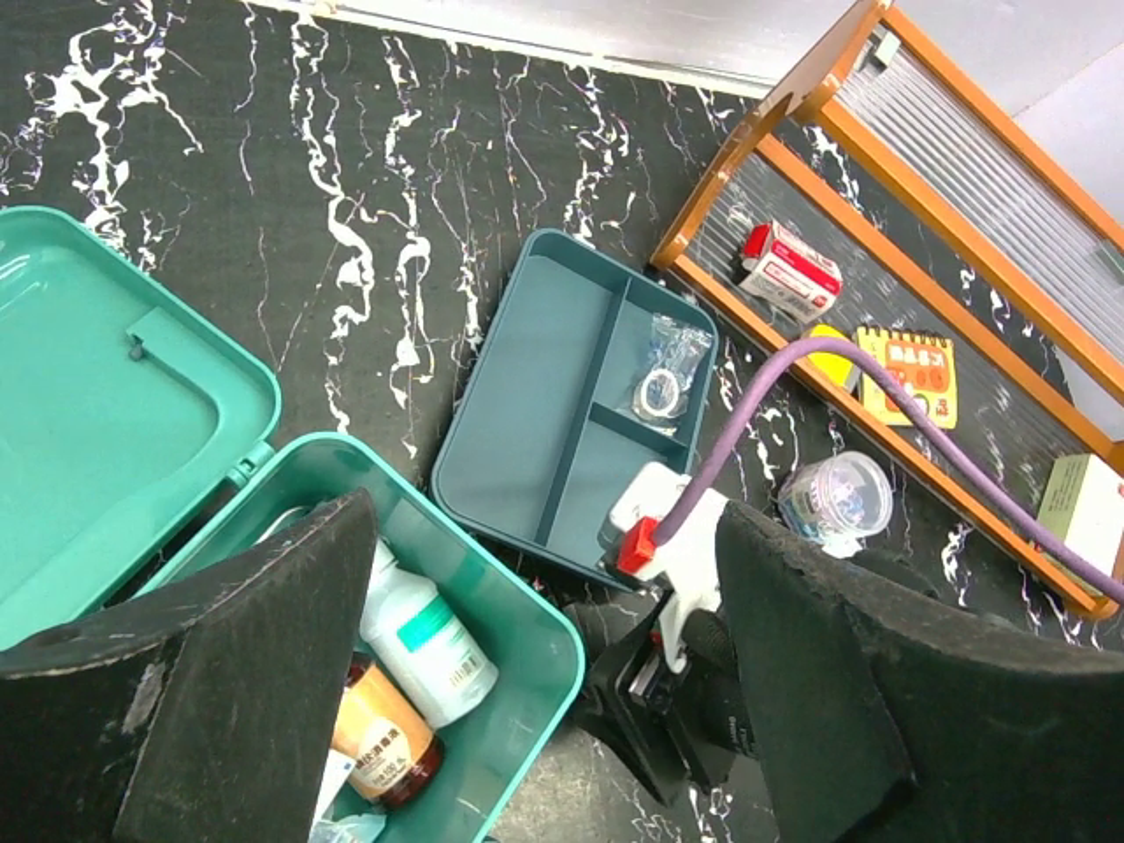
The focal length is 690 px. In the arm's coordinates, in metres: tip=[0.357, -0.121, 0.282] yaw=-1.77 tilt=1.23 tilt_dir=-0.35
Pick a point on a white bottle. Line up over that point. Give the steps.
White bottle: pixel (411, 627)
Spot straight below the gripper: (353, 602)
Gap right in the image: about 0.023 m
Gap up in the image: about -0.015 m
Image right, in the arm's axes = (cos(yaw), sin(yaw)) = (cos(-1.77), sin(-1.77)) = (-0.198, -0.980)
Image up, in the arm's axes = (-sin(yaw), cos(yaw)) = (0.980, -0.198)
Move = gap right * image right + gap up * image up = 0.023 * (-0.198, -0.980) + (-0.015) * (0.980, -0.198) = (-0.019, -0.020) m
Target = tip + move = (0.357, -0.121) + (-0.019, -0.020) = (0.338, -0.141) m
Length of the move = sqrt((-0.019)^2 + (-0.020)^2) = 0.028 m
Lined up before the move (within 0.02 m)? 0.028 >= 0.02, so no
